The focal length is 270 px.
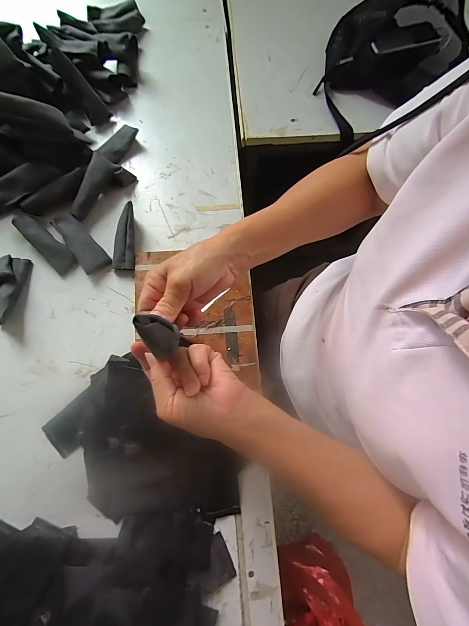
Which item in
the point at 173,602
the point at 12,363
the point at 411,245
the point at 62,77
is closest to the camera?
the point at 411,245

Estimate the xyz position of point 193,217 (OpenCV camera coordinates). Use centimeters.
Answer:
(-7.0, -16.4, 47.0)

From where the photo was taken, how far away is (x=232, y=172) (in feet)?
1.615

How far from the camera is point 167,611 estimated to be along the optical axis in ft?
1.082

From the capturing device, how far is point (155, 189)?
47.9cm

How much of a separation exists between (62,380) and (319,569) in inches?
40.62

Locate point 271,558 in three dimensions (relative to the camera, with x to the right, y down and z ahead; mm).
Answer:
(49, 327, 366)

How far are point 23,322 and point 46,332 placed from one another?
3.9 cm

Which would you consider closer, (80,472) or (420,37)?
(80,472)

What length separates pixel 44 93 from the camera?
17.63 inches

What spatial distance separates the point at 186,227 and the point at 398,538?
0.465 m

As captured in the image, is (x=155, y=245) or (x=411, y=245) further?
(x=155, y=245)

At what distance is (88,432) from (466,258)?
0.450m

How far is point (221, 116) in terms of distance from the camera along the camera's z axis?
20.47 inches

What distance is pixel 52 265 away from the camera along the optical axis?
438 mm

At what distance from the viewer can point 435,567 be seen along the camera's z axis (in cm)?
19.9

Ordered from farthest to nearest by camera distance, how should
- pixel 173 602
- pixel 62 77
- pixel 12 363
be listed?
pixel 62 77
pixel 12 363
pixel 173 602

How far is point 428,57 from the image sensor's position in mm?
500

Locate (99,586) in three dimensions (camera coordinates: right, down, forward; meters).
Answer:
(-0.162, 0.328, 0.330)

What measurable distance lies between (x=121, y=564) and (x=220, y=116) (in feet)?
2.343

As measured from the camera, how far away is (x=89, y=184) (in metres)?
0.432

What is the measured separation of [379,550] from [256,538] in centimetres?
19.3
